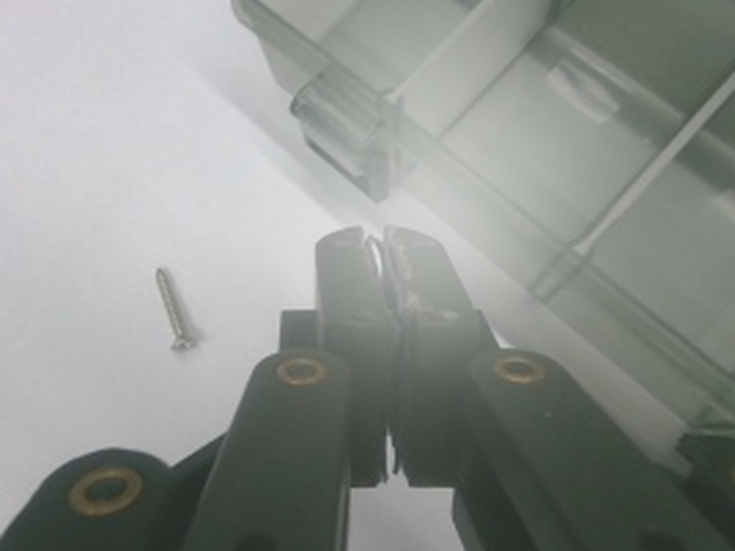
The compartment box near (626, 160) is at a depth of 163 mm.
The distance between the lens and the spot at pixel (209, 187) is 168 mm.
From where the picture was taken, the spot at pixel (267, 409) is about 66 mm away.
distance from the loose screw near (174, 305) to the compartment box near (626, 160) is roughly 127 mm
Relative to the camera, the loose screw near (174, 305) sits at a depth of 159 mm.
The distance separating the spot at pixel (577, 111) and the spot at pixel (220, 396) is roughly 123 mm.
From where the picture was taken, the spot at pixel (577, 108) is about 167 mm away.
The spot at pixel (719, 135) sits 160 mm from the camera.
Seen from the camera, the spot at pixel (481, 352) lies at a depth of 79 mm.
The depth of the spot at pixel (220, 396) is 154 mm.
